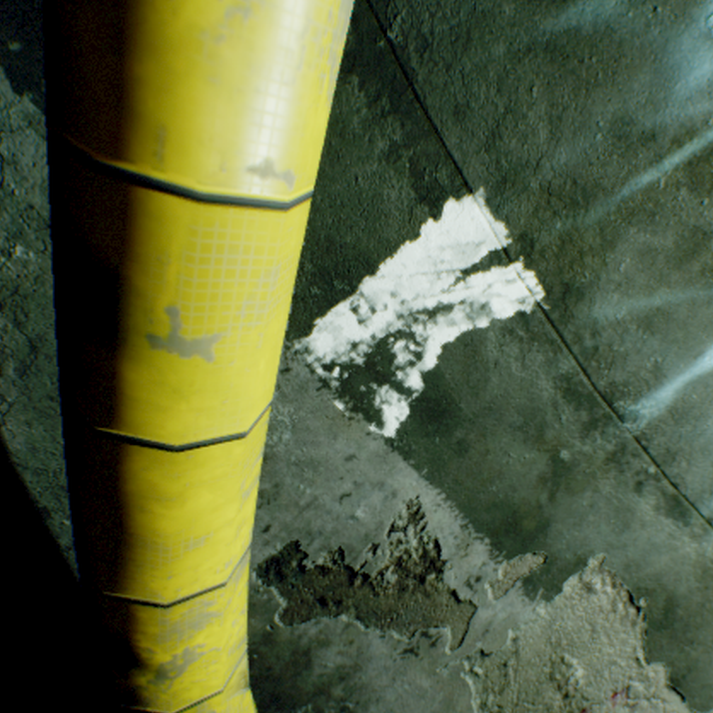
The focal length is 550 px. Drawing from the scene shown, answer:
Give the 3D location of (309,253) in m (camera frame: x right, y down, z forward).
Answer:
(-0.16, -0.37, 2.11)

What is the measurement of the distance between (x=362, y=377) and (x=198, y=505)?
47.8 inches

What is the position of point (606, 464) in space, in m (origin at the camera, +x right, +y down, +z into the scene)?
(1.28, 0.56, 2.64)

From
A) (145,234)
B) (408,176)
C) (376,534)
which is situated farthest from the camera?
(376,534)

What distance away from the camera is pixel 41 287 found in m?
1.82

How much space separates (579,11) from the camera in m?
1.93

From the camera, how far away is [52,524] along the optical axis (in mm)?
2042

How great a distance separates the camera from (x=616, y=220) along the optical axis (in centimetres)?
228

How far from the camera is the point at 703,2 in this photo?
1.87m

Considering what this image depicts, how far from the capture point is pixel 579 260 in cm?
235

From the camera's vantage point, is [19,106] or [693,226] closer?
[19,106]

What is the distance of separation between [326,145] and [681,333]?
70.0 inches

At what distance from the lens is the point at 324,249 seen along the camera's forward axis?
2125 mm

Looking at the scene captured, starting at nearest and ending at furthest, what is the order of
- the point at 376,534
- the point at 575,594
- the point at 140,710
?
the point at 140,710 → the point at 376,534 → the point at 575,594

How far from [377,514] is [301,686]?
95cm

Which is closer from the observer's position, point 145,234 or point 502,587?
point 145,234

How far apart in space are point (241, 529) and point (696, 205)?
215 cm

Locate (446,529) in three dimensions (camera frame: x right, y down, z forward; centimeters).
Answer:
(45, 87, 259)

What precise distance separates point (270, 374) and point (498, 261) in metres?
1.43

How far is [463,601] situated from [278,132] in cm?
244

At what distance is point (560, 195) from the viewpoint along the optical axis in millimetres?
2238

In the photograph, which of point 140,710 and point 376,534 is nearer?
point 140,710

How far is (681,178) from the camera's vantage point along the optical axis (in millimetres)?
2175
